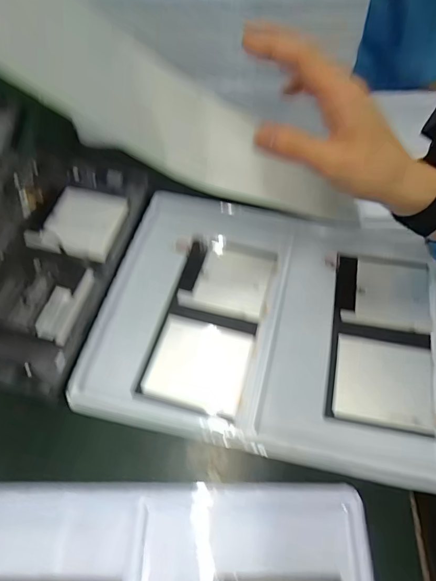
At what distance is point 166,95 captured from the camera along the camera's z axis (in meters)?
0.33

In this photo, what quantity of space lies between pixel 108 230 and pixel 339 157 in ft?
0.78

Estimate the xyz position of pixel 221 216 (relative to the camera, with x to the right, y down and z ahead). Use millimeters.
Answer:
(5, -80, 437)

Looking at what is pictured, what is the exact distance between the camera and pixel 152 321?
389 mm

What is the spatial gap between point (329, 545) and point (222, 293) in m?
0.23

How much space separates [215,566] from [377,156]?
0.32 metres

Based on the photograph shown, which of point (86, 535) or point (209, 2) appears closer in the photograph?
point (86, 535)

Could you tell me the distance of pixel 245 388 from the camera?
13.35 inches

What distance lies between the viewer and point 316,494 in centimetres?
28.5

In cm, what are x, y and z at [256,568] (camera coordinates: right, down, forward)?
(2.7, 19.3, 26.2)

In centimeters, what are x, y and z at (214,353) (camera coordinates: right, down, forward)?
(-0.2, 5.8, 35.7)

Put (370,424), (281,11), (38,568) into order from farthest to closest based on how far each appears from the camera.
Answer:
(281,11)
(370,424)
(38,568)

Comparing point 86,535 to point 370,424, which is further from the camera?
point 370,424

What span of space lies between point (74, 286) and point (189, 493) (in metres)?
0.21

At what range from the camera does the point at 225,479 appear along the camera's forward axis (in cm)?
30.9

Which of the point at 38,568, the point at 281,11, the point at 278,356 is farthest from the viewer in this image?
the point at 281,11

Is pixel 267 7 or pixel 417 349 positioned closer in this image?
pixel 417 349

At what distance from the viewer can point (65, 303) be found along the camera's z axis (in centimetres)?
37.1

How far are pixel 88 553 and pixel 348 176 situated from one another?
1.078 ft

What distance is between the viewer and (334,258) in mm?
404

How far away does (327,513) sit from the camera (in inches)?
10.89

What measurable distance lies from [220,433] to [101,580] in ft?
0.42

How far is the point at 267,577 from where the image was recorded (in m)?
0.26
